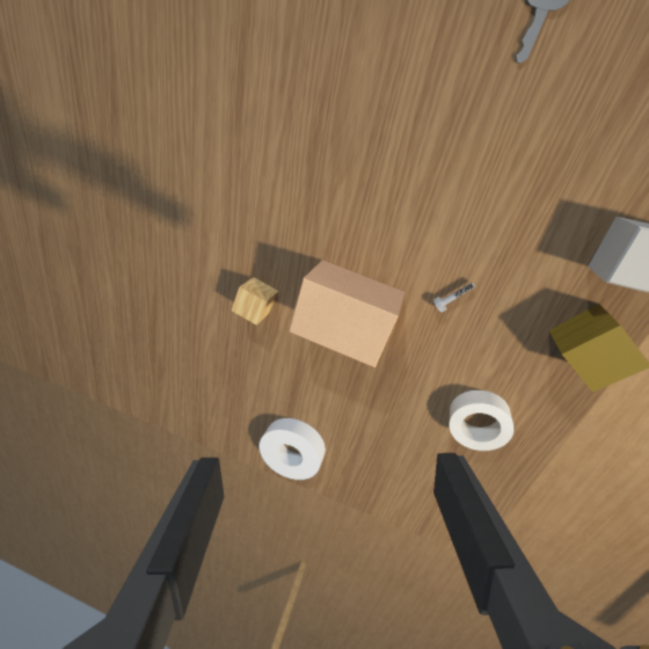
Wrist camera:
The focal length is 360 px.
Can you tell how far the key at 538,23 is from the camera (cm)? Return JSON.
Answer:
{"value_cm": 20.4}
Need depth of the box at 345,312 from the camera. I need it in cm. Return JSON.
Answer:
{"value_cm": 26.4}
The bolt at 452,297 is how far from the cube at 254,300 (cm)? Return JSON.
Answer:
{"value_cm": 16.2}
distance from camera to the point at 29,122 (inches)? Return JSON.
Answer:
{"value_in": 13.0}
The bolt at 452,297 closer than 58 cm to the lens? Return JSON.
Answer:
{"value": true}
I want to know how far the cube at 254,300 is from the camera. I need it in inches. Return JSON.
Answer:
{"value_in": 12.3}
